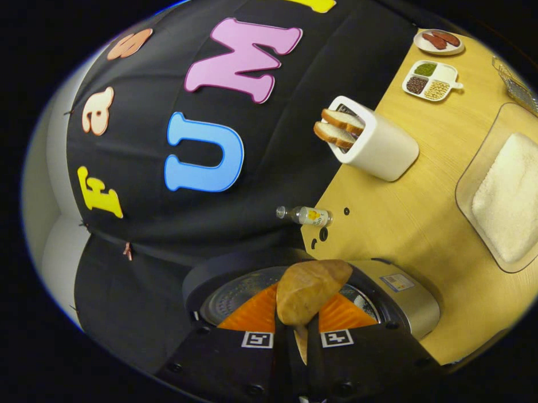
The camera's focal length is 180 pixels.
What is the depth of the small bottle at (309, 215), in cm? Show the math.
Real span ≈ 19.0 cm
Opposite edges: (276, 211), (332, 219)
Span in the image = √((332 − 276)² + (219 − 211)²) = 57 px
Depth = focal length × real span ÷ span in the image = 180 × 19.0 ÷ 57 = 60.0 cm
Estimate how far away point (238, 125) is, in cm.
53.2
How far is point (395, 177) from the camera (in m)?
0.365
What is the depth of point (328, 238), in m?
0.629
